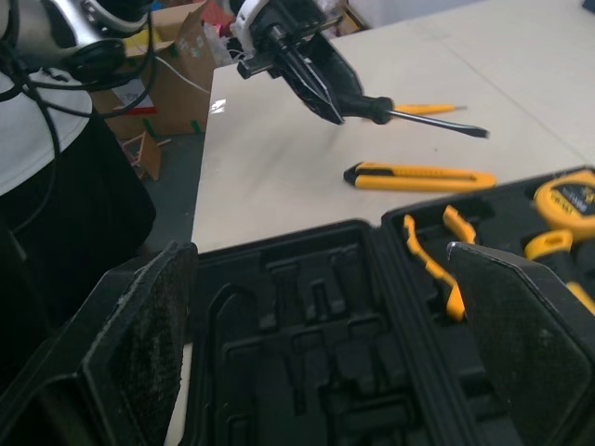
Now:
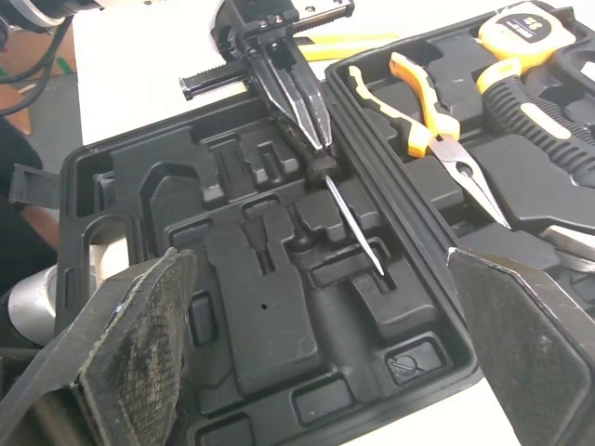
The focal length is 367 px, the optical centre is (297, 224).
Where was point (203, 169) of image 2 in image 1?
[263, 298]
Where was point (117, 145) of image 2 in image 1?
[201, 261]
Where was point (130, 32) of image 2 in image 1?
[230, 148]
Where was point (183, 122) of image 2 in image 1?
[255, 248]
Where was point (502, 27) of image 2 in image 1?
[557, 193]
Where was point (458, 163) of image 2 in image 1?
hidden
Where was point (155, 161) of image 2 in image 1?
[227, 280]
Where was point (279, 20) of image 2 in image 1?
moved
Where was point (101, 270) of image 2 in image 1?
hidden
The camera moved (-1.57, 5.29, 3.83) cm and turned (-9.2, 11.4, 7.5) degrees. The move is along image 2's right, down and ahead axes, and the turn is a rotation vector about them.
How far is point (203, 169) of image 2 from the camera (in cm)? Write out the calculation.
Match in image 1: (263, 298)
Lens distortion: small
Corrected for the turn = (263, 298) rotated by (9.2, -11.4, -7.5) degrees = (195, 248)
Shift in y = 248 - 169 = 79 px
Pixels from centre = 248 - 224 = 24 px
Depth = (focal length * move down - pixels from centre * move ahead) / shift = (367 * 5.29 - 24 * 3.83) / 79 = (1941.43 - 91.92) / 79 = 1849.51 / 79 = 23.4 cm
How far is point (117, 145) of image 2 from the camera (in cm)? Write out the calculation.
Match in image 1: (201, 261)
Lens distortion: small
Corrected for the turn = (201, 261) rotated by (9.2, -11.4, -7.5) degrees = (121, 221)
Shift in y = 221 - 145 = 76 px
Pixels from centre = 221 - 224 = -3 px
Depth = (focal length * move down - pixels from centre * move ahead) / shift = (367 * 5.29 - (-3) * 3.83) / 76 = (1941.43 - (-11.49)) / 76 = 1952.92 / 76 = 25.7 cm
